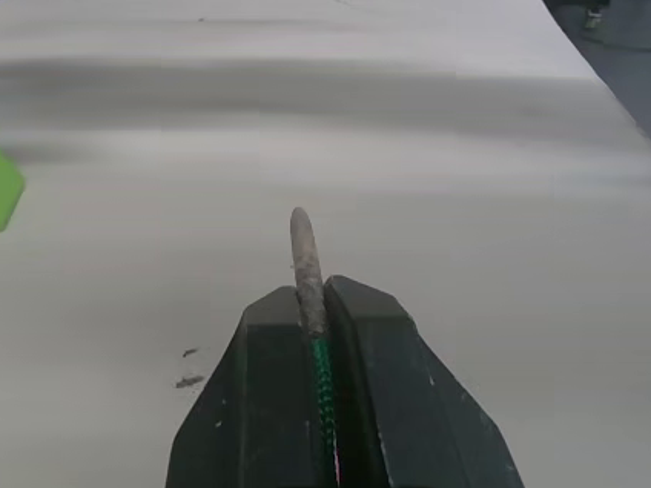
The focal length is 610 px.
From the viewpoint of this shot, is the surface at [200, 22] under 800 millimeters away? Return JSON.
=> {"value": true}
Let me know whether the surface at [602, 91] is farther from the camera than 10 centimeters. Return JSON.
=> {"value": true}
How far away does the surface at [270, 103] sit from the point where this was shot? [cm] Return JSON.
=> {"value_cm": 27.0}
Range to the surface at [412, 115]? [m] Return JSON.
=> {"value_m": 0.264}
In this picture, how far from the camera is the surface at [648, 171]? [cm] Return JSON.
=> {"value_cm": 23.8}
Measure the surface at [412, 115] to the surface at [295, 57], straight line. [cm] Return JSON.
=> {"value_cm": 8.0}
